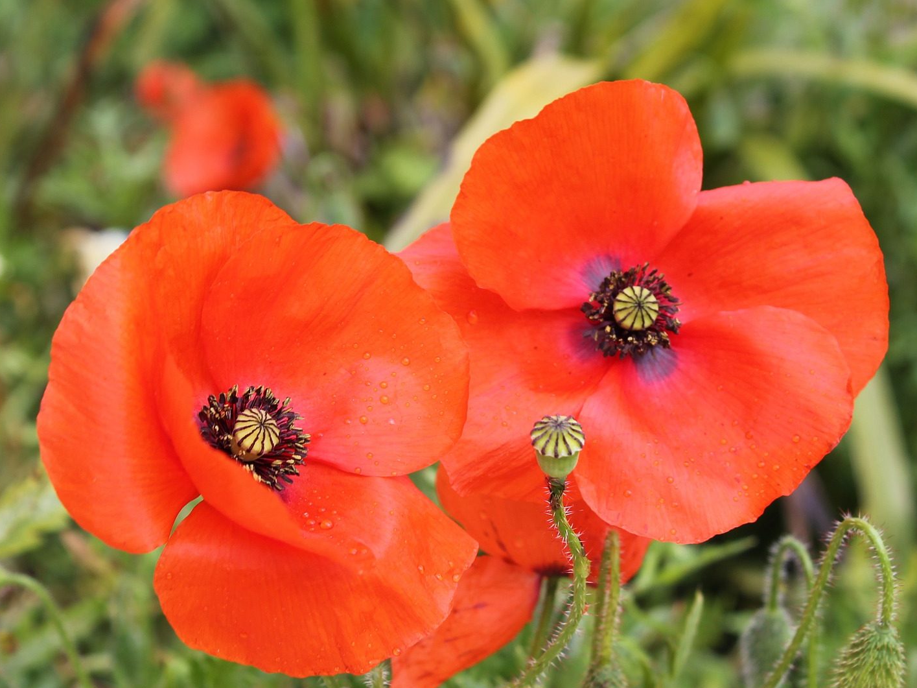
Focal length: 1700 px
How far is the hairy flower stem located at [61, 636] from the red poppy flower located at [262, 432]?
about 70 mm
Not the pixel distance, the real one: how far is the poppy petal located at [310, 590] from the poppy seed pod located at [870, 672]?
about 98 mm
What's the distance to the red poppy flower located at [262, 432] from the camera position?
about 289 mm
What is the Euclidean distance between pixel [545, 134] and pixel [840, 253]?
about 57 mm
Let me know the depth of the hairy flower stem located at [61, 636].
about 325 mm
